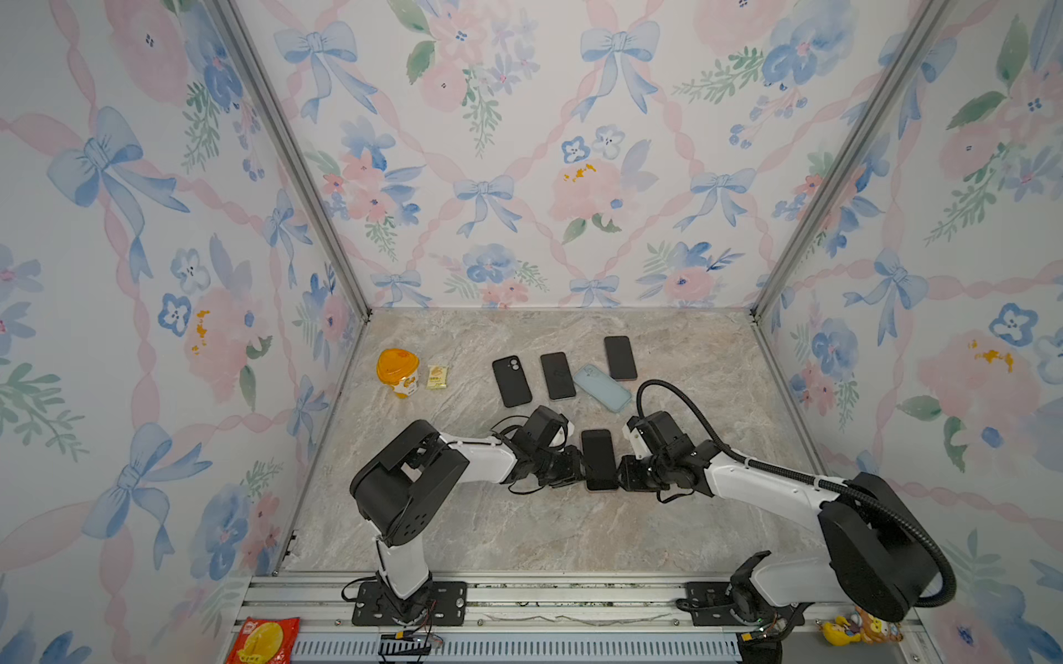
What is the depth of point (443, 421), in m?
0.997
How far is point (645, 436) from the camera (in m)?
0.738
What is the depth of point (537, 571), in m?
0.805
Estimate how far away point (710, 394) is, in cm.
105.6
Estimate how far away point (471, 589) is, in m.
0.787
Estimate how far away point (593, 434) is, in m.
0.973
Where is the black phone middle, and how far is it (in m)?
(559, 380), 1.070 m
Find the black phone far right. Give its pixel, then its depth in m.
(622, 366), 1.097 m
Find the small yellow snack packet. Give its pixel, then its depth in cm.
(437, 374), 106.9 cm
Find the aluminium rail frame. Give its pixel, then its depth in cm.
(642, 618), 74.8 cm
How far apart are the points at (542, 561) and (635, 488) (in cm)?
23.4
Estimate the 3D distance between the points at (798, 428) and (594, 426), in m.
0.499
